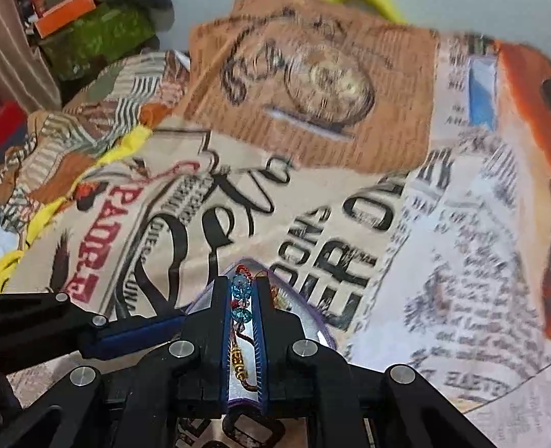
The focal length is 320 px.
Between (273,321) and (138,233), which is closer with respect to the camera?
(273,321)

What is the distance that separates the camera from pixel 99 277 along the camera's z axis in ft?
0.749

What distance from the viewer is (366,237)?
229 mm

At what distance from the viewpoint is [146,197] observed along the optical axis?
267 millimetres

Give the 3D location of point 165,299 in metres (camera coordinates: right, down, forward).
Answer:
(-0.083, 0.059, 0.226)

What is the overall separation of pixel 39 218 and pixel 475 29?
4.565 feet

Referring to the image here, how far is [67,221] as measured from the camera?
26.9 cm

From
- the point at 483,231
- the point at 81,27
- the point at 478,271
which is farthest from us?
the point at 81,27

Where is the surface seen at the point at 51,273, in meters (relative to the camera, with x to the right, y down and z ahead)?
(-0.215, 0.051, 0.248)

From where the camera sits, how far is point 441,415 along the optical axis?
0.056m

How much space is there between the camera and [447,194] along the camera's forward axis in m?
0.245

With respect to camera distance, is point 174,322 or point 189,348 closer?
point 189,348

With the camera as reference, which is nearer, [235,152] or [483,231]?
[483,231]

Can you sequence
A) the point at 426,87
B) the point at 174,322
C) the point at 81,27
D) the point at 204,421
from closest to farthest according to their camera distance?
the point at 174,322, the point at 204,421, the point at 426,87, the point at 81,27

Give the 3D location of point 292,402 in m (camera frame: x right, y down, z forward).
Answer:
(0.005, 0.045, 0.071)

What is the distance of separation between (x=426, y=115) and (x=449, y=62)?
0.557 feet

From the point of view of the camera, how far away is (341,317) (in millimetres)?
201

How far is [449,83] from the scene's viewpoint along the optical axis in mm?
431

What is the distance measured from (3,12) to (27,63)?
13.47 inches

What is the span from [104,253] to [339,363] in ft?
0.738

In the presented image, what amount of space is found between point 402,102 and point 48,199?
67.8 cm

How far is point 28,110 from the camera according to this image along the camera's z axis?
1.201 metres

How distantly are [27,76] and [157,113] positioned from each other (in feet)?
3.689
